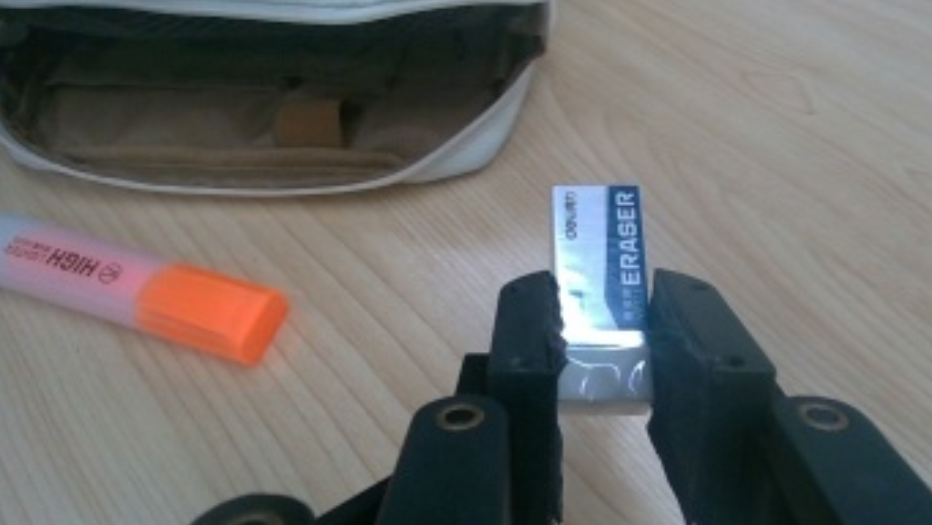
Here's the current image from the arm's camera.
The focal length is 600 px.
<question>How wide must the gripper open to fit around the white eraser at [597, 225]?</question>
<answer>~0.014 meters</answer>
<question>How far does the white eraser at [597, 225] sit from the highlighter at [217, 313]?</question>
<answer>~0.138 meters</answer>
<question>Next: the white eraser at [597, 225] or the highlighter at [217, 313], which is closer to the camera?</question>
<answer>the white eraser</answer>
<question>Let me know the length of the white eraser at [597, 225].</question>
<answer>~0.036 meters</answer>
